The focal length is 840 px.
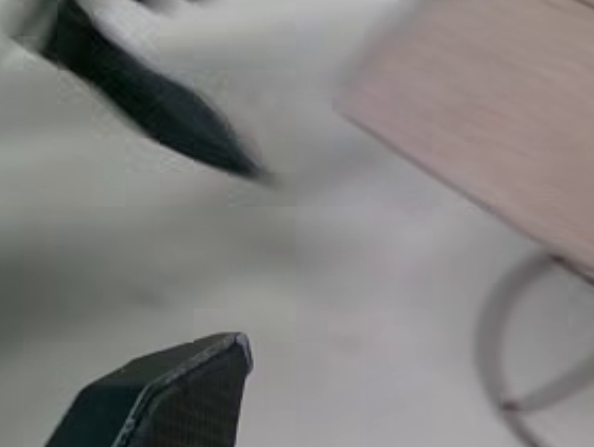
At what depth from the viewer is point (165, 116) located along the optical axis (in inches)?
11.67

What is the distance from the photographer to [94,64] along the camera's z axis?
28.8cm

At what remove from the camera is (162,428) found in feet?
0.24

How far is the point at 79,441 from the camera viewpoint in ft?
0.24

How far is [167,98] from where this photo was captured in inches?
11.69

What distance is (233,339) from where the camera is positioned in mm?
100
